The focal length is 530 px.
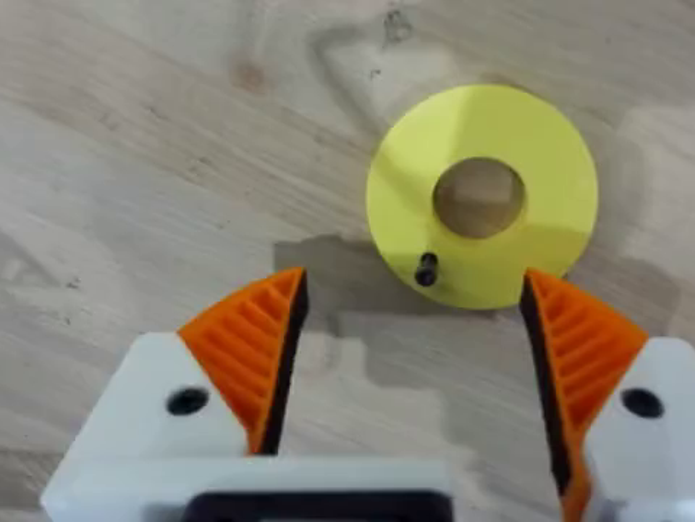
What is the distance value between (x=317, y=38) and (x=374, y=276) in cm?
10.1

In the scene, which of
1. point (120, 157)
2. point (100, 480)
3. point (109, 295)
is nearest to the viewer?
point (100, 480)

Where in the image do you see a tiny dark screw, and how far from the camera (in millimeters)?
(427, 271), 204 millimeters

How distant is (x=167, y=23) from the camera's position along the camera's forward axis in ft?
0.712

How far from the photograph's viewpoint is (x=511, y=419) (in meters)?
0.251

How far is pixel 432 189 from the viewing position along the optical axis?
8.03 inches

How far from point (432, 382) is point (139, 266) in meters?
0.148

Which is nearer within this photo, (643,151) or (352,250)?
(643,151)

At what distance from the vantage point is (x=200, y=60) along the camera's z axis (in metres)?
0.220

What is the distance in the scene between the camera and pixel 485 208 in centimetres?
21.6

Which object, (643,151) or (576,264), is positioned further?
(576,264)

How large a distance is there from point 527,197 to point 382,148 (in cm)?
5.9

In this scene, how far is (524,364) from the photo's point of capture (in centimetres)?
24.0

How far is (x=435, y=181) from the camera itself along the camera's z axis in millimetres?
203

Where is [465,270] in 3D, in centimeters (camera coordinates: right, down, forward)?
(4.8, 0.4, 21.3)

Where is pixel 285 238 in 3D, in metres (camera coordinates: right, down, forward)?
(-0.027, -0.010, 0.240)

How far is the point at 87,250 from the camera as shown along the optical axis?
0.261 m

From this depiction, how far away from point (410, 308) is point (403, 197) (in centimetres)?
5.8
